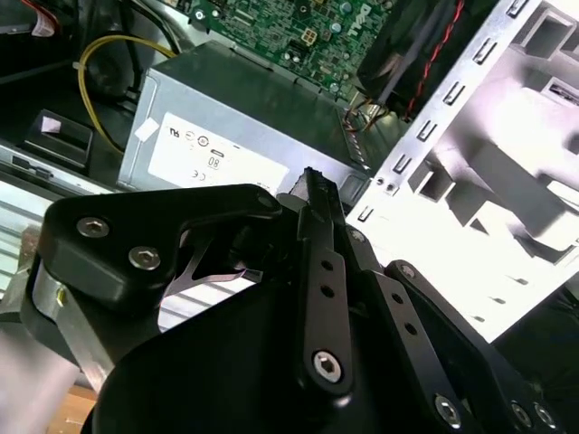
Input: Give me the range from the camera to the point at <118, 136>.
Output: around 12.2 in
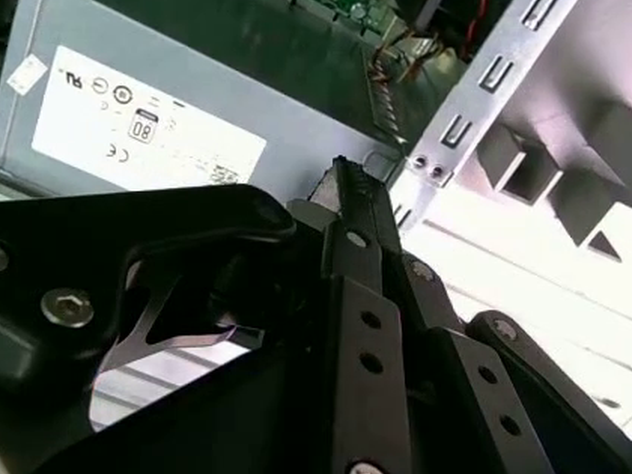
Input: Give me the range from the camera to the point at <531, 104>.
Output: around 14.2 in
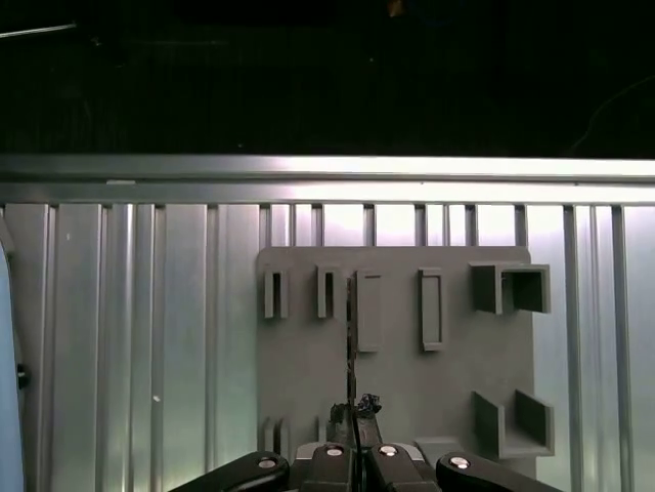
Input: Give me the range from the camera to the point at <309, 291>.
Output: around 11.8 in
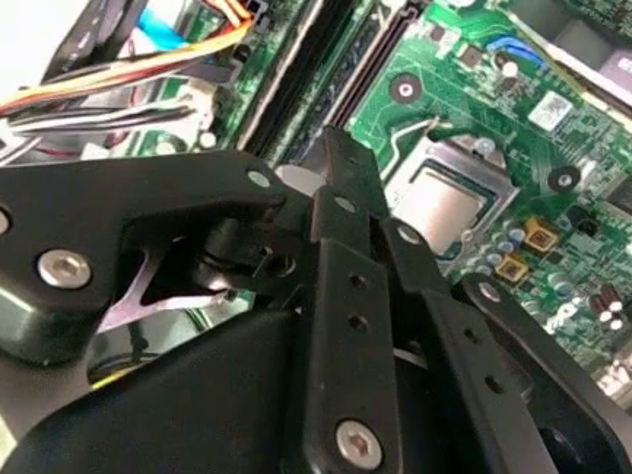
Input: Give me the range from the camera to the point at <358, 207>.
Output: around 5.3 in
